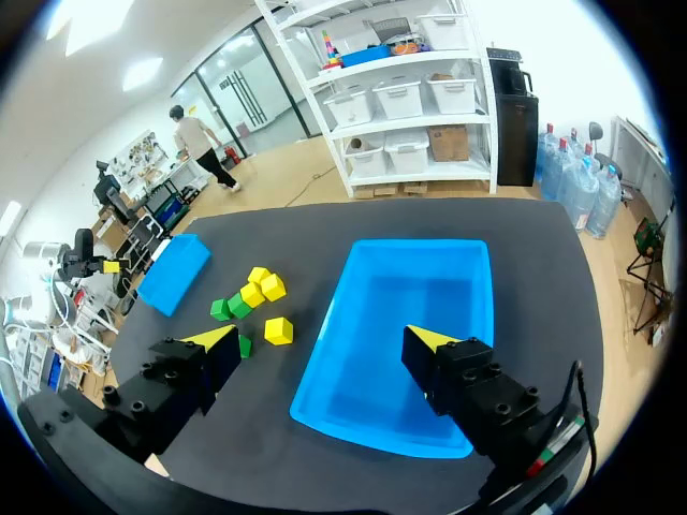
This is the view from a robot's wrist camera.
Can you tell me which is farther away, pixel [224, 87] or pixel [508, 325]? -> pixel [224, 87]
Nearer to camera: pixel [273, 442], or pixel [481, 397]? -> pixel [481, 397]
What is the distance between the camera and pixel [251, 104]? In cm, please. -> 286
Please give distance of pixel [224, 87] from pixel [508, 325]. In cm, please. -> 415
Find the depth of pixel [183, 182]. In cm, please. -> 326
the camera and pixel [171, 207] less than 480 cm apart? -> yes
